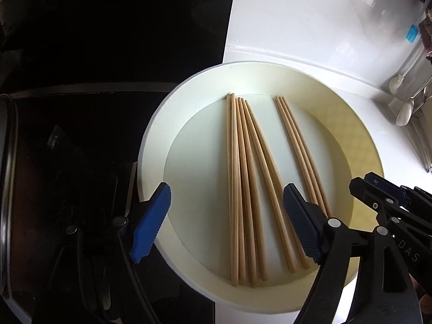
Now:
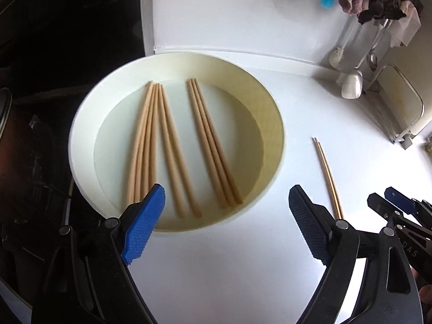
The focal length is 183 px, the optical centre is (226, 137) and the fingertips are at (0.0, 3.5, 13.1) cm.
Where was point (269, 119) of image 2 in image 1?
[360, 148]
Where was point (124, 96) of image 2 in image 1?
[201, 108]
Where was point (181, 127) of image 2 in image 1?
[276, 152]
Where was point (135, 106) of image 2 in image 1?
[215, 120]
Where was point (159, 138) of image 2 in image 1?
[254, 161]
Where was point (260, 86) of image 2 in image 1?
[353, 113]
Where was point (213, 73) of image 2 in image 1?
[303, 93]
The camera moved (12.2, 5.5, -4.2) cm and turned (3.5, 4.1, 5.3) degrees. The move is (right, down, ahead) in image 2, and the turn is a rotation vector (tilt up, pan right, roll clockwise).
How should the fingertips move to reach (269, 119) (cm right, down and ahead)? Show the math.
In image 1: (360, 148)
Lens distortion: too large to triangulate
Depth ≈ 26.1 cm
Right of the camera = (x − centre x) × depth ÷ focal length = (269 − 226) × 26.1 ÷ 183 = 6.1 cm
Down from the camera = (y − centre y) × depth ÷ focal length = (119 − 137) × 26.1 ÷ 183 = -2.6 cm
Offset = (right, down, depth) − fingertips = (6.1, -2.6, 26.1) − (0.0, 3.5, 13.1) = (6.1, -6.1, 13.0) cm
Between the fingers? no
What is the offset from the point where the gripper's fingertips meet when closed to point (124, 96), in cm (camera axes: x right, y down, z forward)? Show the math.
In image 1: (201, 108)
Lens distortion: too large to triangulate
Depth ≈ 28.1 cm
Right of the camera ≈ -18.2 cm
Down from the camera ≈ -7.3 cm
Offset = (right, down, depth) − fingertips = (-18.2, -7.3, 28.1) − (0.0, 3.5, 13.1) = (-18.2, -10.8, 15.0) cm
Between the fingers? no
